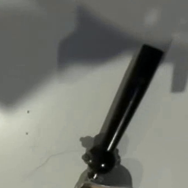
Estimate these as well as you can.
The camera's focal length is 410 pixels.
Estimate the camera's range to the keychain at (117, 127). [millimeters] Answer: 205
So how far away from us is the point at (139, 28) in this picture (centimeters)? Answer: 20.3
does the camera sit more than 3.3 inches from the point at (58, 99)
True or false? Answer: true
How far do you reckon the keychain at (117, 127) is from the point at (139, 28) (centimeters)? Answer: 4.9
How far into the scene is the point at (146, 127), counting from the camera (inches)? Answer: 8.8
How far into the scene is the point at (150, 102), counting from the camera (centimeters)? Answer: 21.8
